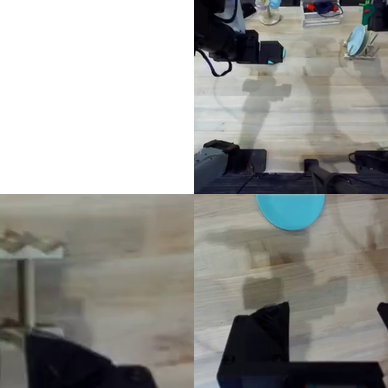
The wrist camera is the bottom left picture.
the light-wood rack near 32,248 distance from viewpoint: 33.1 cm
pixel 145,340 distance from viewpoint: 37.6 cm
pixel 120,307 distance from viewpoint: 36.9 cm
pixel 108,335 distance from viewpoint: 36.6 cm
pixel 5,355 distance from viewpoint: 33.8 cm
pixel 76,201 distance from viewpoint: 35.8 cm
